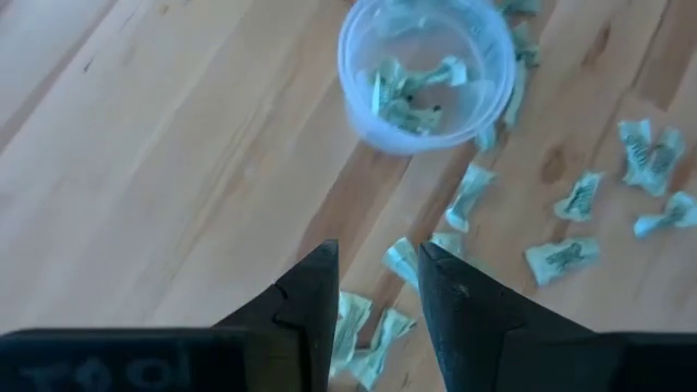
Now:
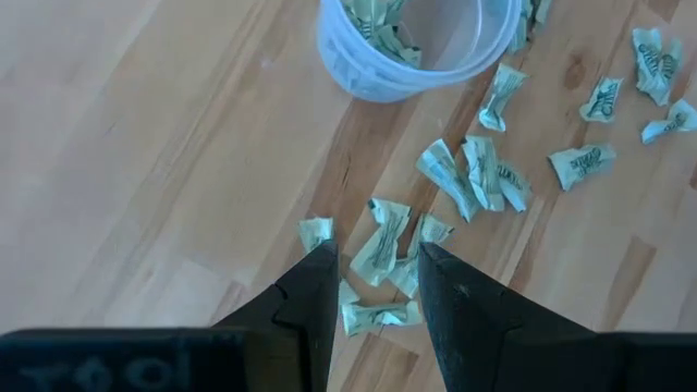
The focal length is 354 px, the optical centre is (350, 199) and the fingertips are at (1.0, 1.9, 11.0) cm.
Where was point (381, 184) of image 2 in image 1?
[352, 271]
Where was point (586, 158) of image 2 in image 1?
[564, 254]
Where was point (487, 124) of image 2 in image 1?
[453, 223]
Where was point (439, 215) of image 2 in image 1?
[403, 308]
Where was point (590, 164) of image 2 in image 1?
[570, 260]
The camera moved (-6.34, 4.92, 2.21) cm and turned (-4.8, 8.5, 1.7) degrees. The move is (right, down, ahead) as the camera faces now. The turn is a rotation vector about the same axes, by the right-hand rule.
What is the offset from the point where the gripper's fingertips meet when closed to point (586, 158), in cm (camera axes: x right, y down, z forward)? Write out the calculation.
In image 1: (564, 254)
Lens distortion: small
With the camera's turn undone = (564, 254) rotated by (4.8, -8.5, -1.7) degrees = (497, 216)
Disparity in x = 497 − 586 = -89 px
Pixels from centre = 497 − 350 = 147 px
Depth = (focal length × move right − pixels from centre × move ahead) ÷ disparity = (354 × (-6.34) − 147 × 2.21) ÷ (-89) = (-2244.36 − 324.87) ÷ (-89) = -2569.23 ÷ (-89) = 28.9 cm
Right of the camera ≈ 19.5 cm
Down from the camera ≈ -3.4 cm
From the fingertips = (right, down, depth) − fingertips = (19.5, -3.4, 28.9) − (1.0, 1.9, 11.0) = (18.5, -5.3, 17.9) cm
Is that point where the fingertips would close? no
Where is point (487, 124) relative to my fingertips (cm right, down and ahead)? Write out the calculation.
In image 1: (453, 223)
Lens distortion: small
With the camera's turn undone = (453, 223) rotated by (4.8, -8.5, -1.7) degrees = (398, 191)
Disparity in x = 398 − 487 = -89 px
Pixels from centre = 398 − 350 = 48 px
Depth = (focal length × move right − pixels from centre × move ahead) ÷ disparity = (354 × (-6.34) − 48 × 2.21) ÷ (-89) = (-2244.36 − 106.08) ÷ (-89) = -2350.44 ÷ (-89) = 26.4 cm
Right of the camera = (x − centre x) × depth ÷ focal length = (487 − 350) × 26.4 ÷ 354 = 10.2 cm
Down from the camera = (y − centre y) × depth ÷ focal length = (124 − 199) × 26.4 ÷ 354 = -5.6 cm
From the fingertips = (right, down, depth) − fingertips = (10.2, -5.6, 26.4) − (1.0, 1.9, 11.0) = (9.2, -7.5, 15.4) cm
Is that point where the fingertips would close? no
